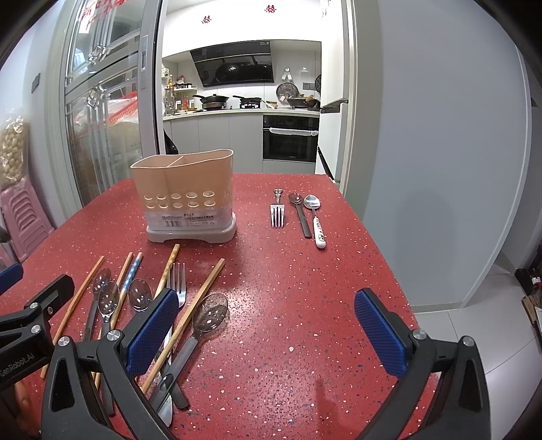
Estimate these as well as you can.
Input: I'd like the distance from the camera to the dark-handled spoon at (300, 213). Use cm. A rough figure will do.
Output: Approximately 39 cm.
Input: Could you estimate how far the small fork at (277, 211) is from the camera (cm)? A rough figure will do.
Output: Approximately 38 cm.
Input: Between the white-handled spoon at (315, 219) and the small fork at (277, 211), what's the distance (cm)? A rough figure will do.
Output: Approximately 7 cm.
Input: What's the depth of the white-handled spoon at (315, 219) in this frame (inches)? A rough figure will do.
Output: Approximately 14 in.
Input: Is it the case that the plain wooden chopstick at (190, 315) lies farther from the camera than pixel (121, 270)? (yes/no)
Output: No.
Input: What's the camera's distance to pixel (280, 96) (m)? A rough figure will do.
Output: Approximately 2.01 m.
